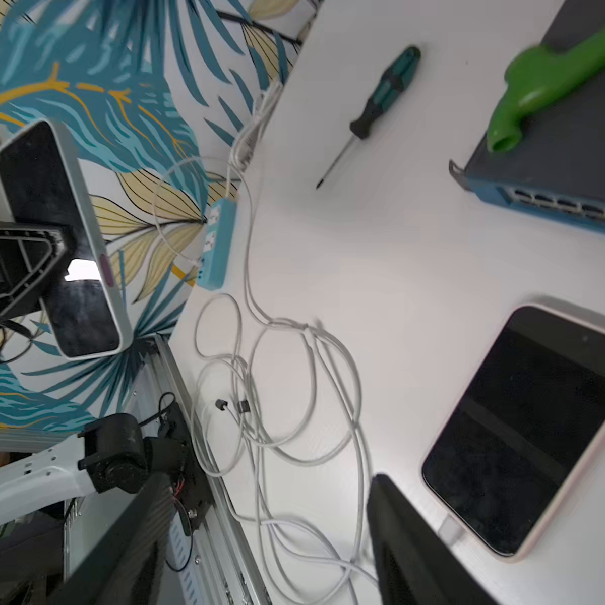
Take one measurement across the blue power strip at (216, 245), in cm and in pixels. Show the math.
Real size ~ 16.4 cm
Endpoints: (209, 290), (224, 198)
Size in the image = sqrt((224 - 209)**2 + (290 - 198)**2) = 93 px
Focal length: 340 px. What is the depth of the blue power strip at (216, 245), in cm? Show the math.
Distance = focal length * real size / size in the image = 340 * 16.4 / 93 = 60.0 cm
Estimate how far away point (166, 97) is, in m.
0.61
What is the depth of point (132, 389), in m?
0.81
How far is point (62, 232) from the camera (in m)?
0.21
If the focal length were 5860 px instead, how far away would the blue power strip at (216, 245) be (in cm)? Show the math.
Distance = focal length * real size / size in the image = 5860 * 16.4 / 93 = 1033.4 cm
